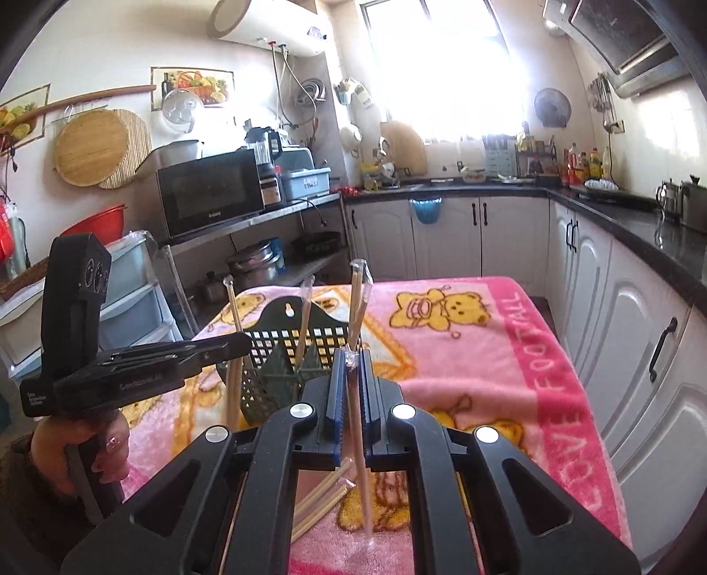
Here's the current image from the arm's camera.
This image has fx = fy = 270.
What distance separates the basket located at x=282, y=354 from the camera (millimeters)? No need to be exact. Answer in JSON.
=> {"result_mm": 345}
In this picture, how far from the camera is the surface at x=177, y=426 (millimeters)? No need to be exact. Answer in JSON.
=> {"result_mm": 336}
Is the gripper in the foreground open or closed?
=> The gripper is nearly closed, with its jaws pinched around a thin stick.
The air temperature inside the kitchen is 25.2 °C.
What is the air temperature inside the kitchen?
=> 25.2 °C
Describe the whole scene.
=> This is a kitchen with white cabinets, a dark countertop along the walls and a bright window at the back. In the middle is a surface covered with a pink cloth patterned with yellow cartoon bears, holding a dark green perforated basket and some wooden sticks. A microwave sits on a metal shelf to the left, and a hand holds another black gripper device nearby.
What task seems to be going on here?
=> Sorting chopsticks with a utensil holder
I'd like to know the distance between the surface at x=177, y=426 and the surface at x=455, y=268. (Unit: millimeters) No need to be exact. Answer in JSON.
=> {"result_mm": 1545}
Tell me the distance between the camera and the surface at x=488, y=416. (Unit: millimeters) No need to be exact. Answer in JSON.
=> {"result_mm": 281}
